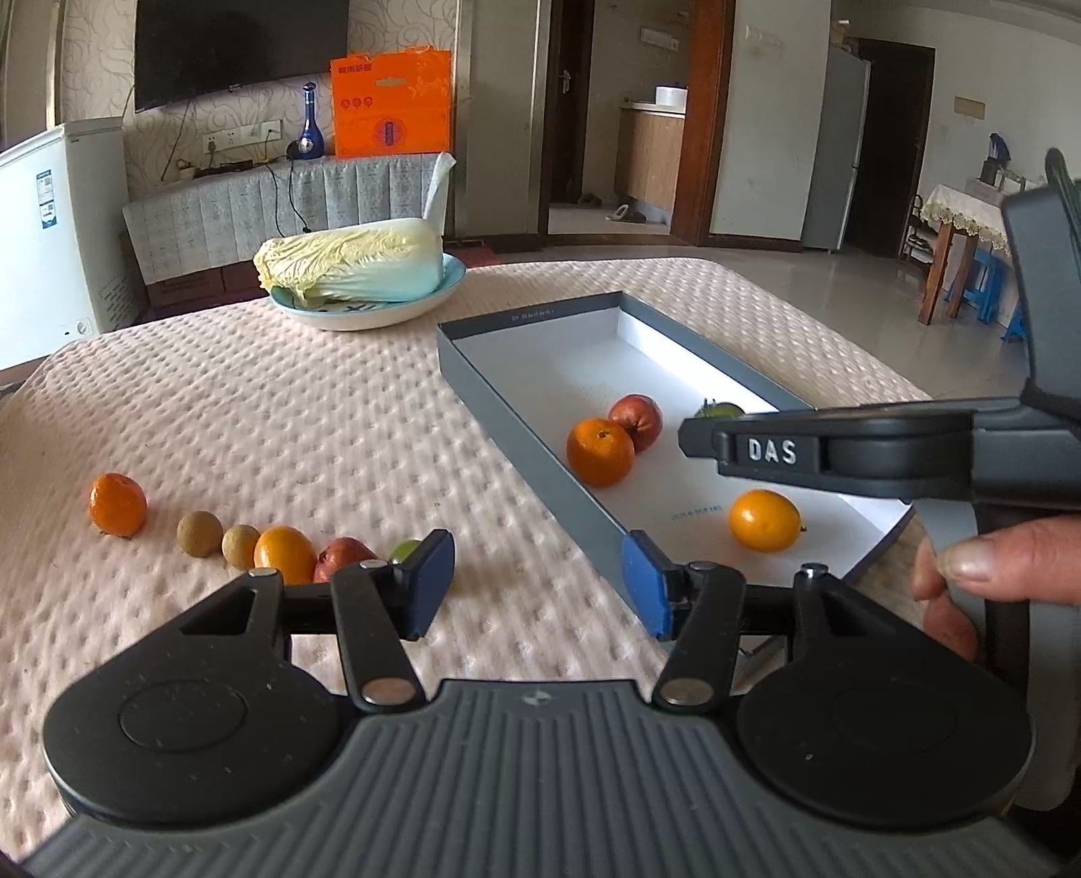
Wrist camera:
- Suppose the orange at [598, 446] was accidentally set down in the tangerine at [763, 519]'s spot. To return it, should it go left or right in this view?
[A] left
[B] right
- [A] left
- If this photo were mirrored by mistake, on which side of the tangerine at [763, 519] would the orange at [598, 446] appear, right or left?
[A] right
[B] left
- [A] right
